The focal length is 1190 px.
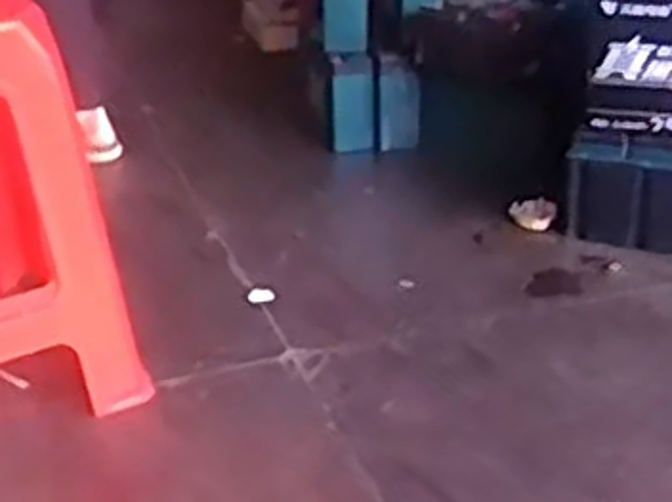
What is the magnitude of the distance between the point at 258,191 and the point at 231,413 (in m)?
0.623

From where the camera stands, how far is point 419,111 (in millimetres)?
2022

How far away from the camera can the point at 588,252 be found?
5.543ft

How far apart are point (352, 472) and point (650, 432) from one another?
13.11 inches

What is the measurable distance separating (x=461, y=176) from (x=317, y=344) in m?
0.549

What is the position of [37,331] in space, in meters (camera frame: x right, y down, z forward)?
(-0.327, 0.088, 1.292)

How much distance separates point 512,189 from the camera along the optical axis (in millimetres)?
1861

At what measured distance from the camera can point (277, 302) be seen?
1.586m

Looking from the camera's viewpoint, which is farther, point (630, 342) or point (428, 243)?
point (428, 243)

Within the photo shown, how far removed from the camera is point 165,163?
1998 millimetres

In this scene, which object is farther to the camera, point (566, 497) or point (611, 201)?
point (611, 201)

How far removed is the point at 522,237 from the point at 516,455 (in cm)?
53.2

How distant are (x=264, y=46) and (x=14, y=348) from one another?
1474 mm

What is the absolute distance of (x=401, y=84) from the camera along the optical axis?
2.023 meters

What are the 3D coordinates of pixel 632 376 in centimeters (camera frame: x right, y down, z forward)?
(35.3, 15.0, 142.3)

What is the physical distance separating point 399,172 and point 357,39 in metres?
0.259

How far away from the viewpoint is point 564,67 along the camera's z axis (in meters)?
1.873

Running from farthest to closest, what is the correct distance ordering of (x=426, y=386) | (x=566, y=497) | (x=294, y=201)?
(x=294, y=201)
(x=426, y=386)
(x=566, y=497)

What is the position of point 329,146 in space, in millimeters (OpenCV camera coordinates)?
(-12, -186, 2100)

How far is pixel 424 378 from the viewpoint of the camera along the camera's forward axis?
4.671 feet

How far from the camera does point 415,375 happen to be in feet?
4.696

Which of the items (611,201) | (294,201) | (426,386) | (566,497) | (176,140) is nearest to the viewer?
(566,497)

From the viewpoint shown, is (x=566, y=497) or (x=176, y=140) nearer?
(x=566, y=497)
